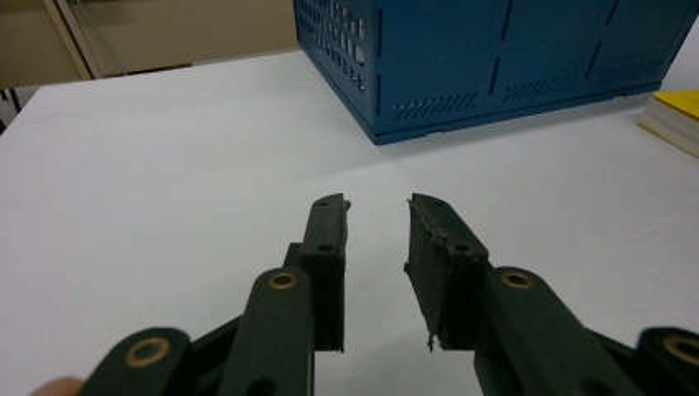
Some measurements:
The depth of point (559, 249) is 165 millimeters.
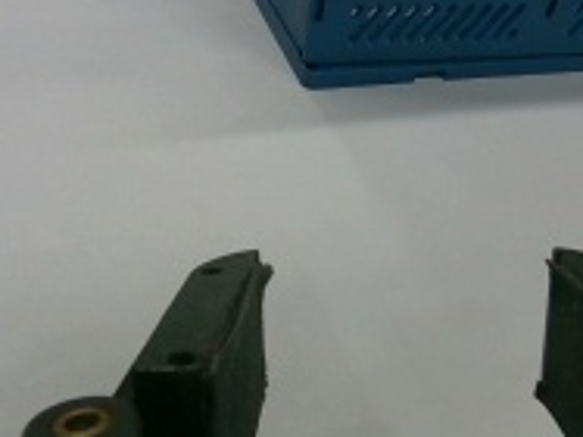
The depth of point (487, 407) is 136 millimeters.
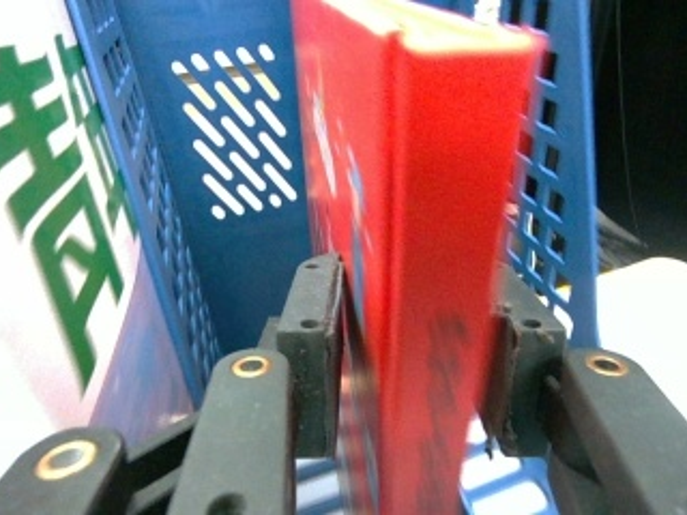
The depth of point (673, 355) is 327 millimeters.
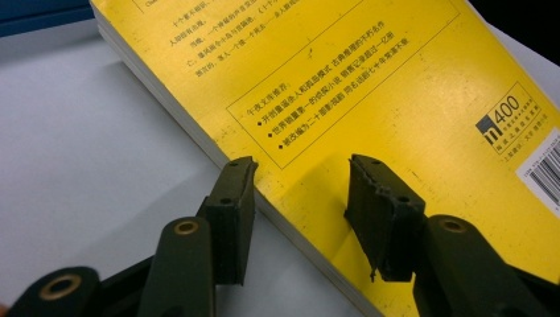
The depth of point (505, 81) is 153 millimeters.
